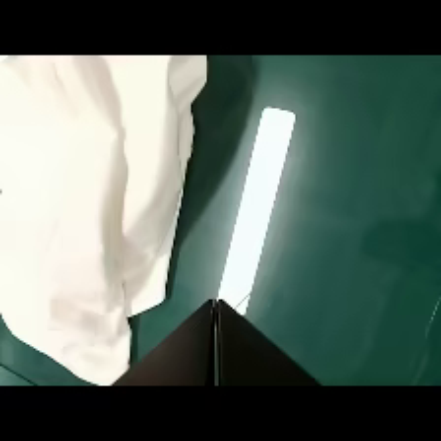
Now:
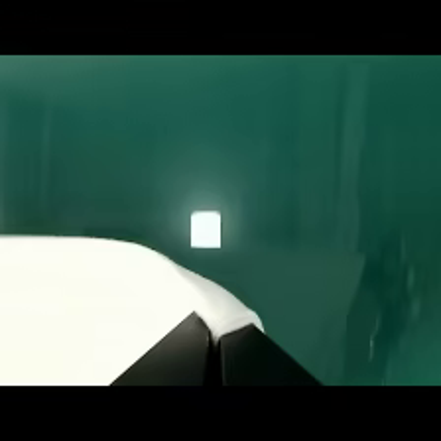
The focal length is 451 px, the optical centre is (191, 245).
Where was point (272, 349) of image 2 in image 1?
on the gripper
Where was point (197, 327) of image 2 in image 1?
on the gripper
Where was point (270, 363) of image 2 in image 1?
on the gripper
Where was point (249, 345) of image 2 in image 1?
on the gripper
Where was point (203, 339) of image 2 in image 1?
on the gripper
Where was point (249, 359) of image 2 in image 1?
on the gripper
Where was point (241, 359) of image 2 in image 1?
on the gripper
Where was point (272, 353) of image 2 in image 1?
on the gripper
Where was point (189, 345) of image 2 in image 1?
on the gripper
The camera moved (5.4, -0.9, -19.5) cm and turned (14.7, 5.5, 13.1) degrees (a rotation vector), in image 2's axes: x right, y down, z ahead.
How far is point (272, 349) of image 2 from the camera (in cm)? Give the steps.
Same point in image 1: it moves with the camera, so can't triangulate
Depth ≈ 12.0 cm
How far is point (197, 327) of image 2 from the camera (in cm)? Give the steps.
Same point in image 1: it moves with the camera, so can't triangulate
Depth ≈ 13.8 cm
